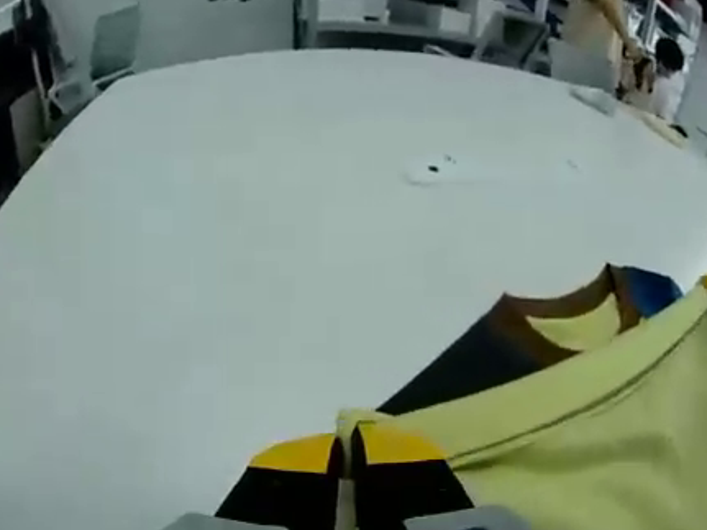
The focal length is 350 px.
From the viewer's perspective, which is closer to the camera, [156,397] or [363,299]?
[156,397]

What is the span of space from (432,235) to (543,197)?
0.498 ft

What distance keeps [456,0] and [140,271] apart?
2918 mm

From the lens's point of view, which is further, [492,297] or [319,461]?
[492,297]

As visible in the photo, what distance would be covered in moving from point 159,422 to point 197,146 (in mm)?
282

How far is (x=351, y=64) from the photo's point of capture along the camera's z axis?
0.597m

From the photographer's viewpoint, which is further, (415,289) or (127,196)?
(127,196)

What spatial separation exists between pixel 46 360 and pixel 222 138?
0.901ft

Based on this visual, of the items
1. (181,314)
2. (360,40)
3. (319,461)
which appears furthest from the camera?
(360,40)

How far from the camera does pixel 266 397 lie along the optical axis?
0.152 metres

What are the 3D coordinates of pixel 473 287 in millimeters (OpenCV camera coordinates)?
(76, 14, 212)

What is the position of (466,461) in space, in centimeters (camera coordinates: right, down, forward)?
(5.0, 8.3, 12.6)

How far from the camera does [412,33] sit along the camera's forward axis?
1624 mm

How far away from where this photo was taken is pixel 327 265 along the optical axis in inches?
8.51

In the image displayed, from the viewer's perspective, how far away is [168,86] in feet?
1.635

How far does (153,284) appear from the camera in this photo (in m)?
0.193

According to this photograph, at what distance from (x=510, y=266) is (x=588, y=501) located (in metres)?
0.163

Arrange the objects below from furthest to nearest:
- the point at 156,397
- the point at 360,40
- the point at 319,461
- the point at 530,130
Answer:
the point at 360,40, the point at 530,130, the point at 156,397, the point at 319,461

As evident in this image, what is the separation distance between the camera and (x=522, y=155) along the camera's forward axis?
1.205 feet

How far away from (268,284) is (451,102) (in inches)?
16.84

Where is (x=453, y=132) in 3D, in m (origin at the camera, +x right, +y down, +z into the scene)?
(0.122, -0.159, 0.385)

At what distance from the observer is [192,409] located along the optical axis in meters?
0.143

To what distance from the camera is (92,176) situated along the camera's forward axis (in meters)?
0.282
